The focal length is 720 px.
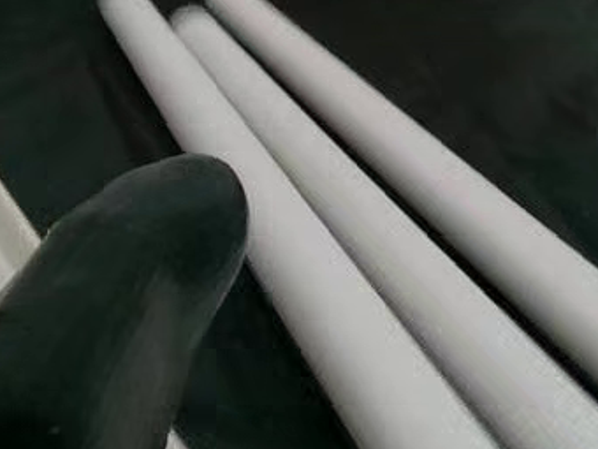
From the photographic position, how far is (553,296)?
274mm

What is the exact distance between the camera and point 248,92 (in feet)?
1.14

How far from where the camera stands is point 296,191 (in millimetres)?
296

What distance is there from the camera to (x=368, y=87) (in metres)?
0.36

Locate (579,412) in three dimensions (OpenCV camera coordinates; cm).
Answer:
(9.0, 6.1, 22.6)

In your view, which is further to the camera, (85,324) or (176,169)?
(176,169)

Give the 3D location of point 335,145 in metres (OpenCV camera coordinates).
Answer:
(0.017, -0.036, 0.326)

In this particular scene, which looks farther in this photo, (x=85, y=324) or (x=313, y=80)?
(x=313, y=80)

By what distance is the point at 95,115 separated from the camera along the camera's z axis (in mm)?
330

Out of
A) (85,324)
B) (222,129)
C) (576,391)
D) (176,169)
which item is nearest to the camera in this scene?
(85,324)

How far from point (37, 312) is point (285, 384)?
0.600ft

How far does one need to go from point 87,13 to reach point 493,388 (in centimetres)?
28.5

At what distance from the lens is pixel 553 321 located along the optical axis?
272 mm

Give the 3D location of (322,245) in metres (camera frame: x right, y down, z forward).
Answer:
(0.009, 0.008, 0.266)

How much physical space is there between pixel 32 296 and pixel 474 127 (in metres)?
0.35

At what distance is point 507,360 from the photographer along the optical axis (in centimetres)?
24.3

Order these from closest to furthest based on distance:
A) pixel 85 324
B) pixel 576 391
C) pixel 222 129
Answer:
1. pixel 85 324
2. pixel 576 391
3. pixel 222 129

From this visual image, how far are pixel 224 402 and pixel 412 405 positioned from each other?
5.8 cm

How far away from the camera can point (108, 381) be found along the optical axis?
0.214 feet

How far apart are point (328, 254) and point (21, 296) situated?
0.20 metres

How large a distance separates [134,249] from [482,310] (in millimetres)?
203

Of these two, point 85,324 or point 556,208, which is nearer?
point 85,324

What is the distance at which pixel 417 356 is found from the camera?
234mm
